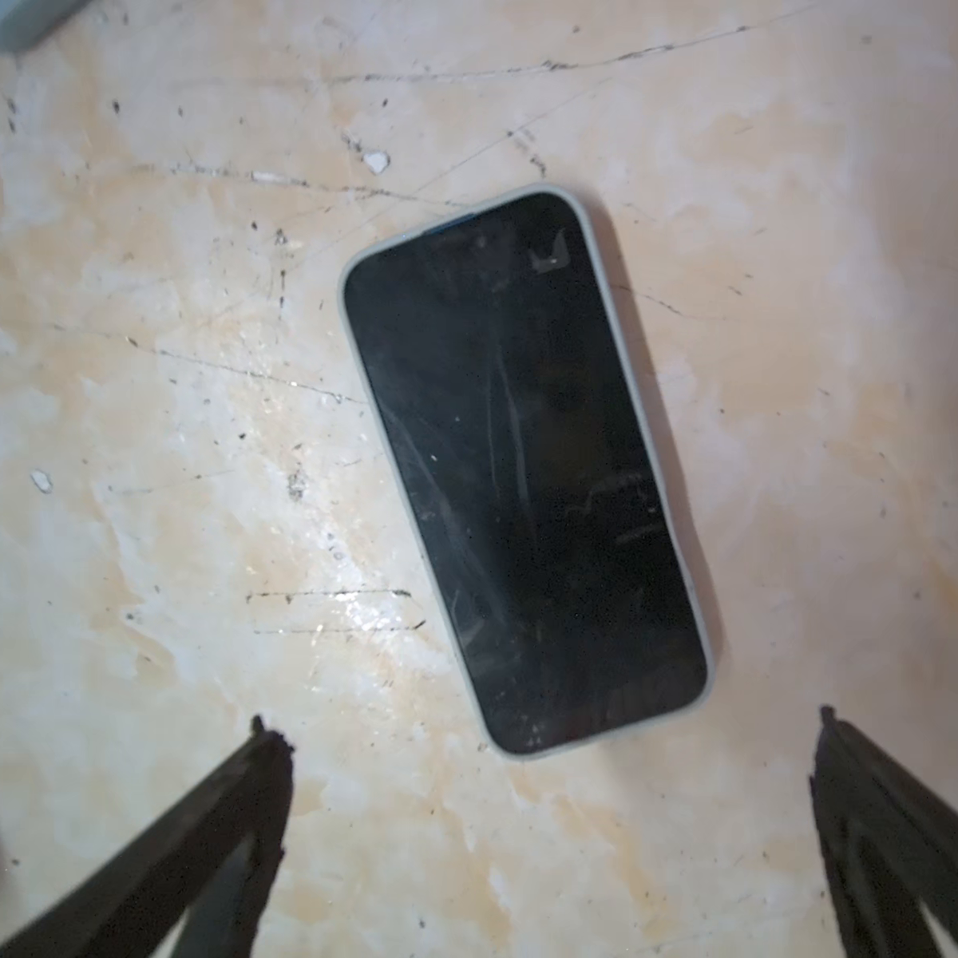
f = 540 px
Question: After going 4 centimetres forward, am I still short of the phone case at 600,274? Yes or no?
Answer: yes

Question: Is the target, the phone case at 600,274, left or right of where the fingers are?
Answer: right

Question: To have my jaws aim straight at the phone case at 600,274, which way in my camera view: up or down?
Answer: up

